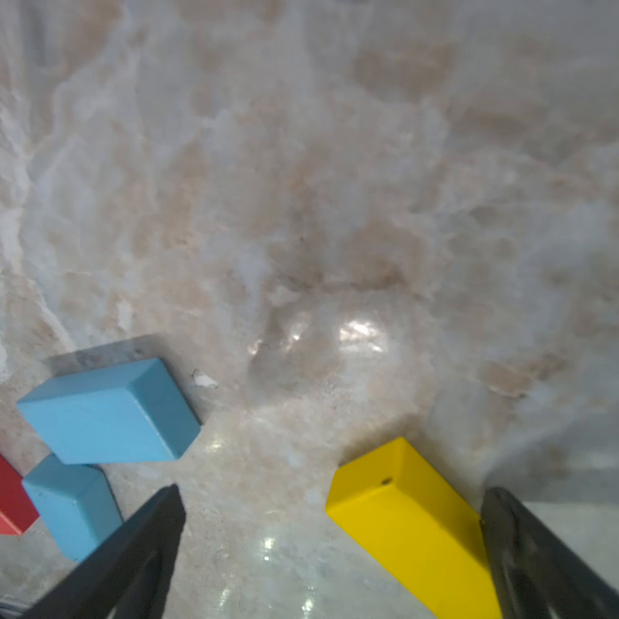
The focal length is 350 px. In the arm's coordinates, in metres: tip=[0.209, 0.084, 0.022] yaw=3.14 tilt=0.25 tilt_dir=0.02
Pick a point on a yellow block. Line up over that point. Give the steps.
Yellow block: pixel (392, 504)
Where the gripper would land: (342, 501)
Error right in the picture ~ 0.014 m
Error up in the picture ~ 0.005 m
Picture right, in the arm's axes = (cos(yaw), sin(yaw)) = (cos(3.14), sin(3.14)) = (-1.000, 0.002)
Picture up, in the arm's axes = (-sin(yaw), cos(yaw)) = (-0.002, -1.000)
Move = error right * picture right + error up * picture up = 0.014 * (-1.000, 0.002) + 0.005 * (-0.002, -1.000) = (-0.014, -0.005) m
New position = tip + move = (0.209, 0.084) + (-0.014, -0.005) = (0.195, 0.079) m
Distance to move = sqrt((-0.014)**2 + (-0.005)**2) = 0.015 m
Already lined up (within 0.02 m)? 0.015 < 0.02, so yes
